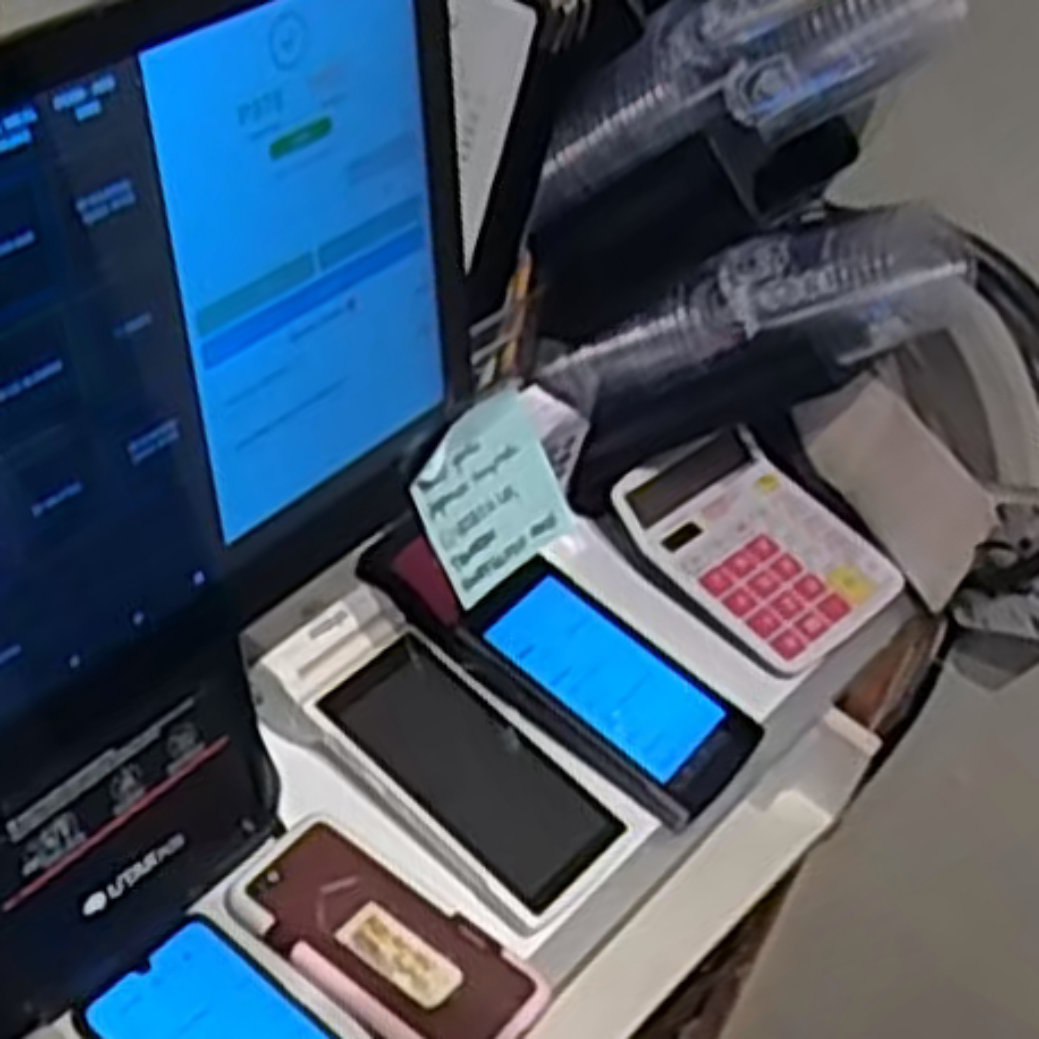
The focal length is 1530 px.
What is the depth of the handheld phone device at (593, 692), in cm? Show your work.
Endpoints: (486, 599), (727, 787)
Physical span ≈ 15.8 cm
Span in pixels = √((727 − 486)² + (787 − 599)²) = 306 px
Distance from the camera = focal length × physical span ÷ span in pixels = 1530 × 15.8 ÷ 306 = 79.0 cm
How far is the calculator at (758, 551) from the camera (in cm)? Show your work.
Endpoints: (654, 458), (851, 636)
Physical span ≈ 15.2 cm
Span in pixels = √((851 − 654)² + (636 − 458)²) = 266 px
Distance from the camera = focal length × physical span ÷ span in pixels = 1530 × 15.2 ÷ 266 = 87.4 cm
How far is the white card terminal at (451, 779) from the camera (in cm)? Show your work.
Endpoints: (294, 630), (599, 884)
Physical span ≈ 19.5 cm
Span in pixels = √((599 − 294)² + (884 − 630)²) = 397 px
Distance from the camera = focal length × physical span ÷ span in pixels = 1530 × 19.5 ÷ 397 = 75.2 cm
